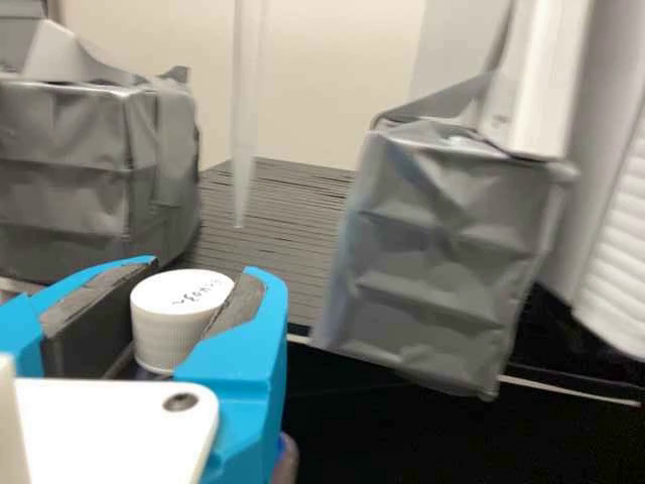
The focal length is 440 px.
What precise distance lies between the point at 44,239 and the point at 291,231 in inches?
7.81

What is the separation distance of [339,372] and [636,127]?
183 mm

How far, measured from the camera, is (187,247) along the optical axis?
0.335 meters

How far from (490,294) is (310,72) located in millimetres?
670

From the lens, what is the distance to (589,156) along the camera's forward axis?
0.206 m

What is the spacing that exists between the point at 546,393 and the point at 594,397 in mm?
24

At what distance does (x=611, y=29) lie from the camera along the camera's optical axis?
19.7 centimetres

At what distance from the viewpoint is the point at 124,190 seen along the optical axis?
0.761ft

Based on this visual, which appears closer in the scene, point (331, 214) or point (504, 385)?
point (504, 385)

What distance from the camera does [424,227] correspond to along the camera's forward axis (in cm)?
19.1

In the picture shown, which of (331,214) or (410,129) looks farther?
(331,214)

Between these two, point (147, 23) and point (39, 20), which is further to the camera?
point (147, 23)

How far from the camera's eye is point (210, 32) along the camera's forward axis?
2.565 ft

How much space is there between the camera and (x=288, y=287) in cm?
29.2

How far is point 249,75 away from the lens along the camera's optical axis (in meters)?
0.186

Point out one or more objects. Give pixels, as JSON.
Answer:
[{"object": "round plastic cap", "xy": [176, 313]}]

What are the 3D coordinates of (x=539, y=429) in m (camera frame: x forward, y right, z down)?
(0.247, 0.121, 0.103)

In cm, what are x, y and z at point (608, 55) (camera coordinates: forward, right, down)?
(19.8, 12.7, -8.3)
